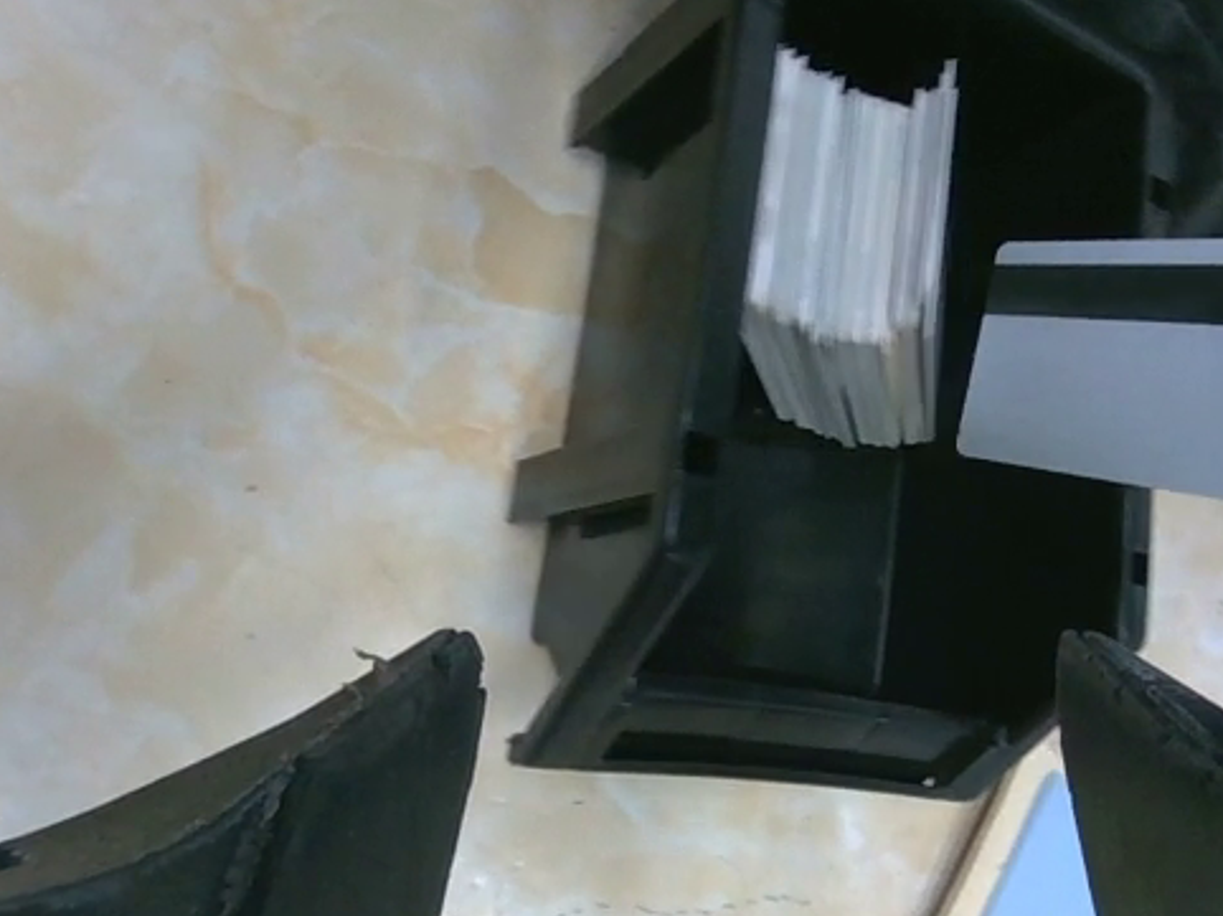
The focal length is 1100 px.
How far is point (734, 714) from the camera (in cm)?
22.5
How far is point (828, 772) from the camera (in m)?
0.249
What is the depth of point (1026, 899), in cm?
31.8
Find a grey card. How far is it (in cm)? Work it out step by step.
Pixel: (1120, 397)
Edges: (1129, 484), (1170, 238)
Apparent span = sqrt((1170 - 1129)**2 + (484 - 238)**2) = 249 px
Real span ~ 5.0 cm
Distance from the camera = focal length * real span / apparent span = 1100 * 5.0 / 249 = 22.1 cm
